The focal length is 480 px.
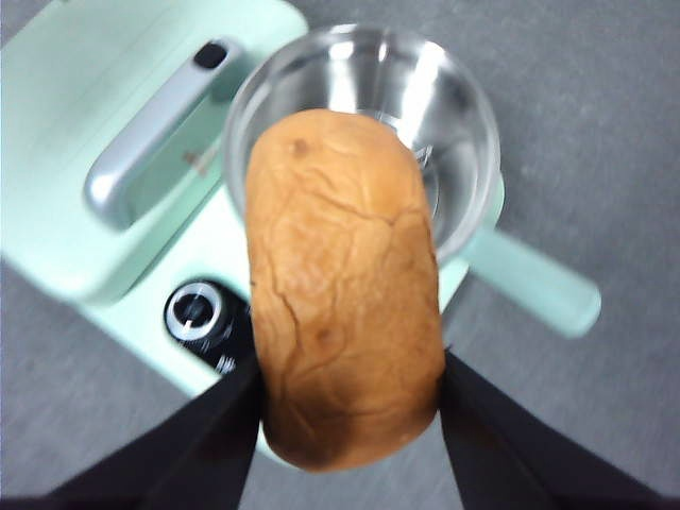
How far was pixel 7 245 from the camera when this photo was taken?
29.9 centimetres

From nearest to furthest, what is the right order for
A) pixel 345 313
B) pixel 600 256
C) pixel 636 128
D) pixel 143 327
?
pixel 345 313
pixel 143 327
pixel 600 256
pixel 636 128

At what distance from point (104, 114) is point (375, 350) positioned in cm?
29.8

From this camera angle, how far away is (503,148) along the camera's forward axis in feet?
1.401

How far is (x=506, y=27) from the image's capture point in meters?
0.463

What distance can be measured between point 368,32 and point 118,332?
9.73 inches

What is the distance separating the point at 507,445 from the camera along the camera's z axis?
7.9 cm

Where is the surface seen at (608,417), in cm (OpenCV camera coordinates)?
(19.9, 12.6, 37.0)

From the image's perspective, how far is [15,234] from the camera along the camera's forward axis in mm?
300

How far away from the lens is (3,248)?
0.299 m

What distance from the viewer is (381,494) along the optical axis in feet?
1.148

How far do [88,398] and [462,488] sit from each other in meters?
0.342

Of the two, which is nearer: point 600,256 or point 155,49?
point 155,49

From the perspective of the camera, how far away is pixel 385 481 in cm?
35.2

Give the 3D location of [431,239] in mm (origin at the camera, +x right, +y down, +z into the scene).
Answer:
(20, -3, 113)

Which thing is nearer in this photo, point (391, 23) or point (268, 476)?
point (268, 476)

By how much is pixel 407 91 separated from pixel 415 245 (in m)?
0.218
